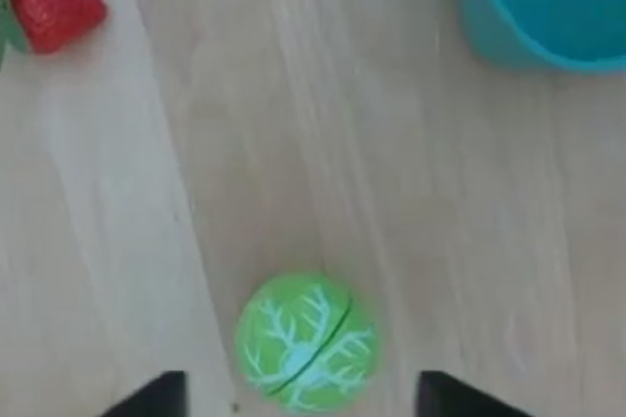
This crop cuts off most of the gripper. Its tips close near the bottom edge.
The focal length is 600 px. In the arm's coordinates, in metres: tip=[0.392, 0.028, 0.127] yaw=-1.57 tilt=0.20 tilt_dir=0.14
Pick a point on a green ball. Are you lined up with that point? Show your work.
Green ball: at (308, 338)
Going straight down, the gripper lands at: (292, 314)
Error right in the picture ≈ 0.006 m
Error up in the picture ≈ -0.008 m
Picture right, in the arm's axes = (cos(yaw), sin(yaw)) = (cos(-1.57), sin(-1.57)) = (0.001, -1.000)
Picture up, in the arm's axes = (-sin(yaw), cos(yaw)) = (1.000, 0.001)
Move = error right * picture right + error up * picture up = 0.006 * (0.001, -1.000) + (-0.008) * (1.000, 0.001) = (-0.008, -0.006) m
Goal = tip + move = (0.392, 0.028) + (-0.008, -0.006) = (0.384, 0.022) m
Distance to move = sqrt((-0.008)^2 + (-0.006)^2) = 0.010 m
Lined up (within 0.02 m)? 0.010 < 0.02, so yes
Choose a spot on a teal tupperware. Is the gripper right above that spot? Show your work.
Teal tupperware: at (591, 15)
Going straight down, the gripper lands at: (292, 314)
Error right in the picture ≈ 0.108 m
Error up in the picture ≈ 0.103 m
Picture right, in the arm's axes = (cos(yaw), sin(yaw)) = (cos(-1.57), sin(-1.57)) = (0.001, -1.000)
Picture up, in the arm's axes = (-sin(yaw), cos(yaw)) = (1.000, 0.001)
Move = error right * picture right + error up * picture up = 0.108 * (0.001, -1.000) + 0.103 * (1.000, 0.001) = (0.103, -0.108) m
Goal = tip + move = (0.392, 0.028) + (0.103, -0.108) = (0.495, -0.080) m
Distance to move = sqrt(0.103^2 + (-0.108)^2) = 0.149 m
Lined up (within 0.02 m)? 0.149 >= 0.02, so no
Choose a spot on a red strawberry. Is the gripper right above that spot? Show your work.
Red strawberry: at (49, 6)
Going straight down, the gripper lands at: (292, 314)
Error right in the picture ≈ -0.080 m
Error up in the picture ≈ 0.101 m
Picture right, in the arm's axes = (cos(yaw), sin(yaw)) = (cos(-1.57), sin(-1.57)) = (0.001, -1.000)
Picture up, in the arm's axes = (-sin(yaw), cos(yaw)) = (1.000, 0.001)
Move = error right * picture right + error up * picture up = -0.080 * (0.001, -1.000) + 0.101 * (1.000, 0.001) = (0.101, 0.080) m
Goal = tip + move = (0.392, 0.028) + (0.101, 0.080) = (0.493, 0.108) m
Distance to move = sqrt(0.101^2 + 0.080^2) = 0.129 m
Lined up (within 0.02 m)? 0.129 >= 0.02, so no
